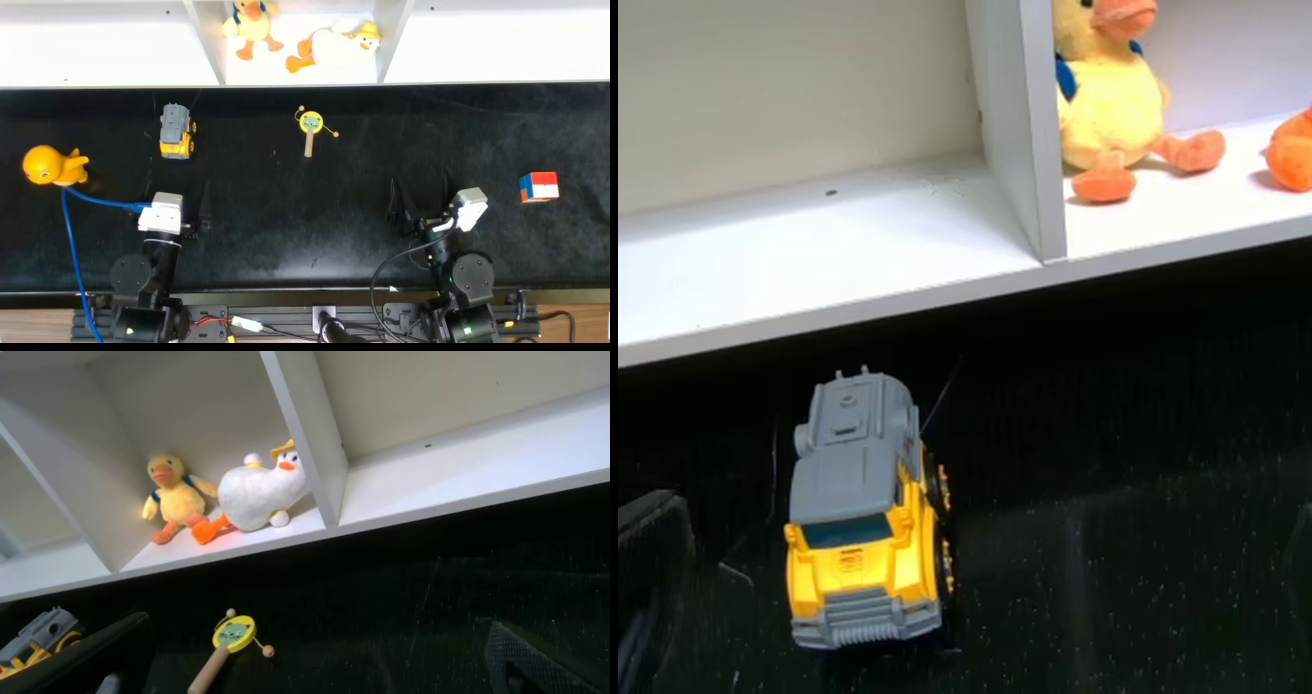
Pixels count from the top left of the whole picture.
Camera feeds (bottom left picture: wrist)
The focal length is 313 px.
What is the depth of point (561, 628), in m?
0.24
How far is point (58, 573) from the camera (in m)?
0.50
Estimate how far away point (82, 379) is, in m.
0.44
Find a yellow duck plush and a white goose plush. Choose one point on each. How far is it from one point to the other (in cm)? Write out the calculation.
Yellow duck plush: pixel (175, 495), depth: about 46.0 cm
White goose plush: pixel (257, 494), depth: about 34.4 cm
Difference in the image plane: about 13.9 cm
Depth difference = 46.0 - 34.4 = 11.6 cm
Distance = sqrt(difference in the image plane^2 + depth difference^2) = sqrt(13.9^2 + 11.6^2) = 18.1 cm
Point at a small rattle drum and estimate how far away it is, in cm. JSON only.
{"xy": [229, 636], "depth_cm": 35.3}
